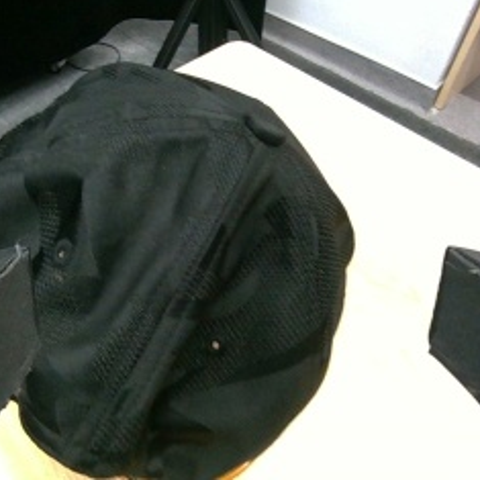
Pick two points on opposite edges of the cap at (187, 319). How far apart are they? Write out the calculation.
True span ≈ 14.4 cm
Edge pixels: (36, 117), (274, 436)
Span in pixels = √((274 - 36)² + (436 - 117)²) = 398 px
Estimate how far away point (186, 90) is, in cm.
15.5
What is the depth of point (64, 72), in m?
1.599
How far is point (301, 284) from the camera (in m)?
0.152
